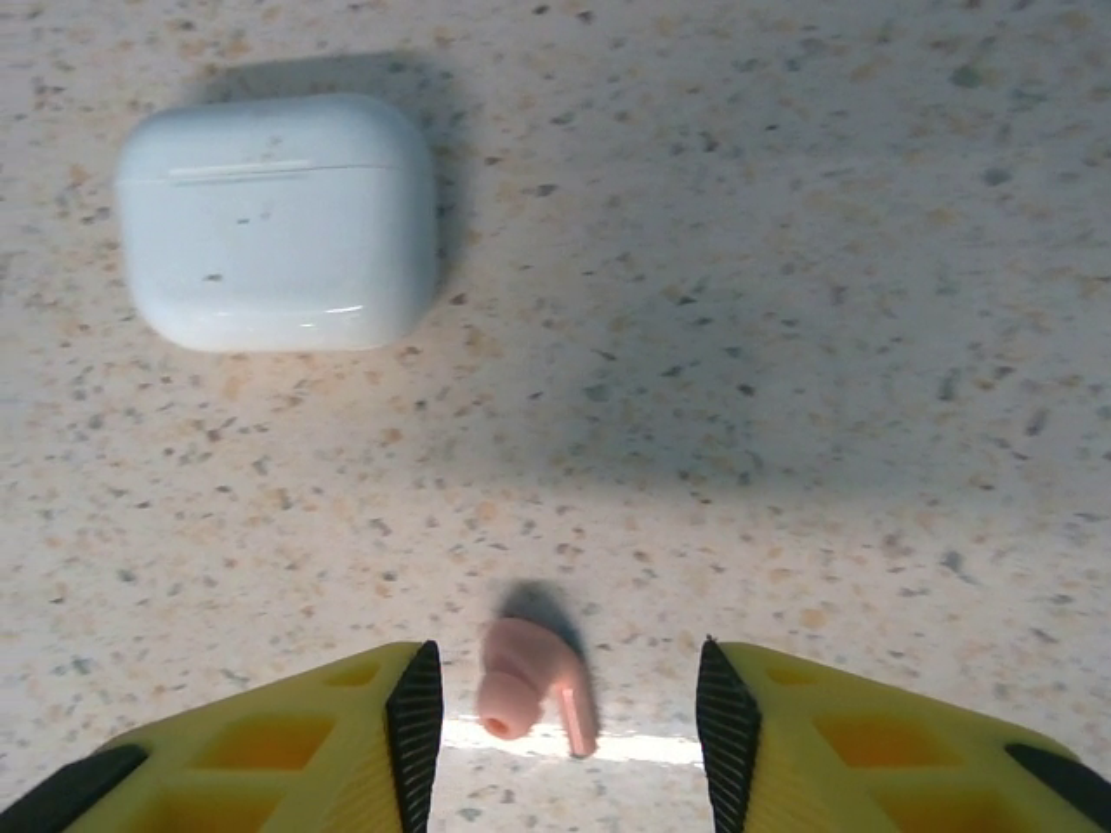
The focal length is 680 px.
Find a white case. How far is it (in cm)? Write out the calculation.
Pixel: (280, 217)
Opposite edges: (124, 234), (434, 216)
Apparent span = sqrt((434 - 124)^2 + (234 - 216)^2) = 311 px
Actual span: about 5.6 cm
Distance = focal length * actual span / apparent span = 680 * 5.6 / 311 = 12.2 cm
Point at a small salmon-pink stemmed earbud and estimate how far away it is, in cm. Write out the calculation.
Pixel: (530, 663)
Opposite edges: (484, 672), (590, 697)
Apparent span = sqrt((590 - 484)^2 + (697 - 672)^2) = 109 px
Actual span: about 2.2 cm
Distance = focal length * actual span / apparent span = 680 * 2.2 / 109 = 13.7 cm
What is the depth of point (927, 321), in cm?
11.9
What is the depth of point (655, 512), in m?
0.131
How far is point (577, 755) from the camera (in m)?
0.139
